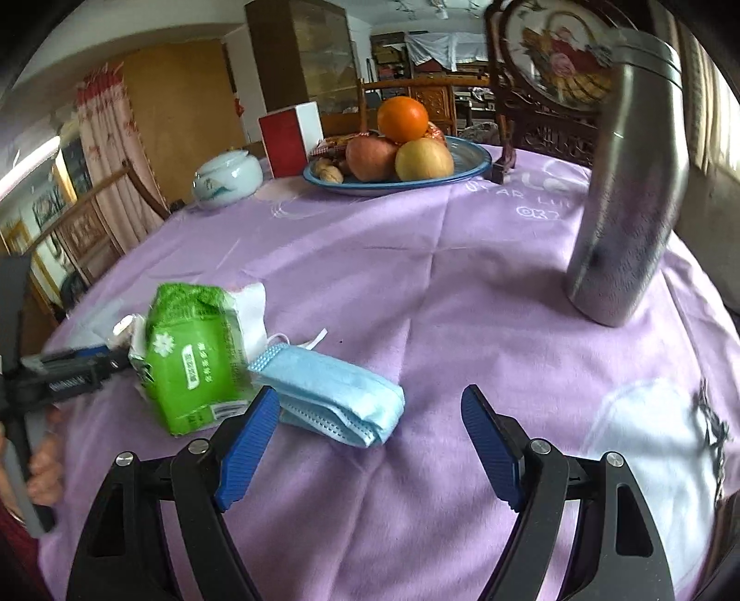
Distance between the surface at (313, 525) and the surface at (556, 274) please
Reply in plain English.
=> Roughly 24.6 cm.
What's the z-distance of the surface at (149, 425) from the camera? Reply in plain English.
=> Roughly 14.8 cm from the viewpoint.
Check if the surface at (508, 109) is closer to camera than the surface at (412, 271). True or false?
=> False
